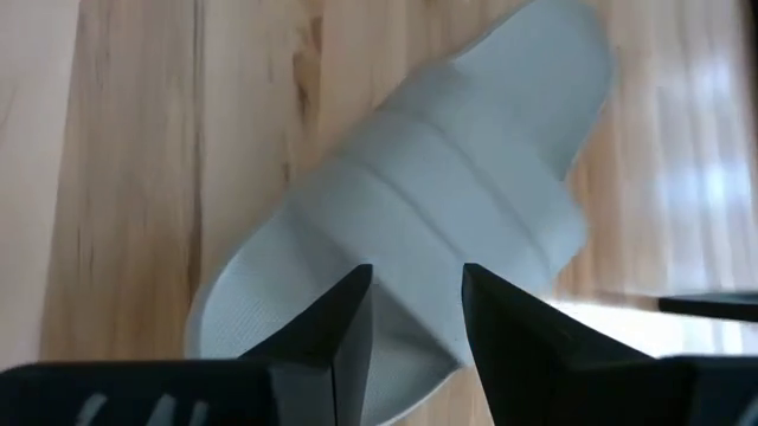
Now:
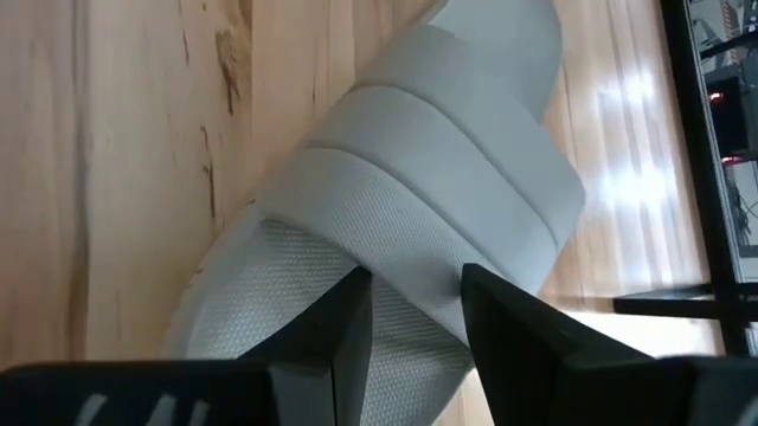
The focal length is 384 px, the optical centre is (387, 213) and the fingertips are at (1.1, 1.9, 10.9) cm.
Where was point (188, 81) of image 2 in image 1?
[271, 98]
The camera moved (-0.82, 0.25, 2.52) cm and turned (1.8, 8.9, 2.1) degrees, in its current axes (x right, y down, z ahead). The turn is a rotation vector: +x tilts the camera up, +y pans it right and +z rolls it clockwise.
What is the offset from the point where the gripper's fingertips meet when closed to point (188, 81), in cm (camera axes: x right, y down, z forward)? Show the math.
In image 1: (271, 98)
Lens distortion: small
Corrected for the turn = (271, 98) rotated by (-1.8, -8.9, -2.1) degrees = (199, 110)
Disparity in y = 110 − 81 = 29 px
Pixels from centre = 110 − 213 = -103 px
Depth = (focal length × move down − pixels from centre × move ahead) ÷ disparity = (384 × 0.25 − (-103) × 2.52) ÷ 29 = (96 − (-259.56)) ÷ 29 = 355.56 ÷ 29 = 12.3 cm
Right of the camera = (x − centre x) × depth ÷ focal length = (188 − 387) × 12.3 ÷ 384 = -6.4 cm
Down from the camera = (y − centre y) × depth ÷ focal length = (81 − 213) × 12.3 ÷ 384 = -4.2 cm
From the fingertips = (right, down, depth) − fingertips = (-6.4, -4.2, 12.3) − (1.1, 1.9, 10.9) = (-7.5, -6.1, 1.4) cm
Between the fingers? no
